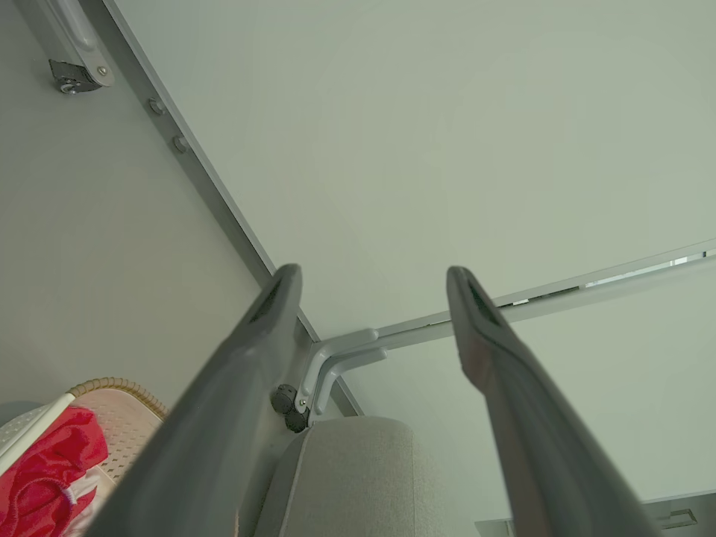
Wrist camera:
Prompt: Between the spot at [639, 465] and the spot at [546, 130], what's closest to the camera?
A. the spot at [546, 130]
B. the spot at [639, 465]
Response: A

Prompt: If I'm looking through this camera, how far away is the spot at [529, 472]?
A. 2.4 in
B. 4.7 in
Response: A

Prompt: What depth would a depth sensor at the camera report for the spot at [283, 36]?
A. 23.9 in
B. 14.5 in
Response: A

Prompt: Check whether the distance from the camera to the spot at [485, 148] exceeds 10 in.
A. Yes
B. No
Response: A

Prompt: Compute the depth of the spot at [583, 222] in camera coordinates.
A. 107.6 in
B. 28.8 in
C. 55.7 in
Response: B

Prompt: I'd like to know the distance between the spot at [639, 465] and the spot at [253, 227].
A. 53.7 in
B. 101.7 in
Response: A

